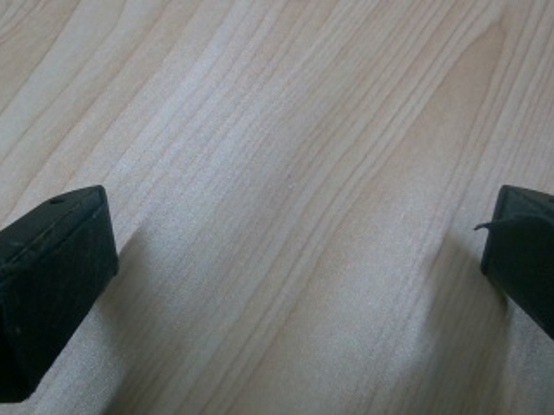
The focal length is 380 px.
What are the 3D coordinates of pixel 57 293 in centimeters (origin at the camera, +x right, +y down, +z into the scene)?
(-3.7, 1.5, 6.3)

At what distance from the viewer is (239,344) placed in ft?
0.290

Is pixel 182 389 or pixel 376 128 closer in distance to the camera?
pixel 182 389

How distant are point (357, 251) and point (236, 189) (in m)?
0.036

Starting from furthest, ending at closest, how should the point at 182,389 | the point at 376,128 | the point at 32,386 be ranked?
the point at 376,128 > the point at 182,389 > the point at 32,386

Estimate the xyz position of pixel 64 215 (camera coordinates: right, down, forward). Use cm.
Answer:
(-3.9, 0.1, 6.8)

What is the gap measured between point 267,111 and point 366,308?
0.063 metres

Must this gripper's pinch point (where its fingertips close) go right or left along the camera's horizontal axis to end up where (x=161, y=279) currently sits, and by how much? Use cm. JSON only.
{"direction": "left", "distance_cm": 3.8}

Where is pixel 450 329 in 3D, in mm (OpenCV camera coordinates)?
(42, 29, 90)

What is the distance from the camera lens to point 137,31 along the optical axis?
125 millimetres

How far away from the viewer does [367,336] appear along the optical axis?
0.294 feet

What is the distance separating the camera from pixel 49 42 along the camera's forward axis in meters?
0.123

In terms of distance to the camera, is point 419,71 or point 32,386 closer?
point 32,386

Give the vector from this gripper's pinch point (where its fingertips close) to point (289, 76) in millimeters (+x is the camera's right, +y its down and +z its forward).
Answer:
(-5, -43, 6)

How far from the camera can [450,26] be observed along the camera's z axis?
12.7cm

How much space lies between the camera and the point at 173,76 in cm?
11.8

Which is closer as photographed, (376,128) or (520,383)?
(520,383)

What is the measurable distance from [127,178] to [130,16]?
0.063 metres

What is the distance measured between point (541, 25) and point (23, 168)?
0.172m

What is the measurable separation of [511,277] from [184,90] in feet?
0.329

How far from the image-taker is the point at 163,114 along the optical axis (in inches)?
4.42

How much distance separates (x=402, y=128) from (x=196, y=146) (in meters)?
0.061

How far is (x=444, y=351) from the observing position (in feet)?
0.290

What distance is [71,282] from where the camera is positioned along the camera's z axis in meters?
0.067

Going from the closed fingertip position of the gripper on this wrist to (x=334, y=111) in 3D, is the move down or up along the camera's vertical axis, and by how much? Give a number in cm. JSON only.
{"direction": "up", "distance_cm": 3.1}

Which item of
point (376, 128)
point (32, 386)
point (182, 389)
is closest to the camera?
point (32, 386)

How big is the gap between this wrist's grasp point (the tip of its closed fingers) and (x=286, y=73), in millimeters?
45
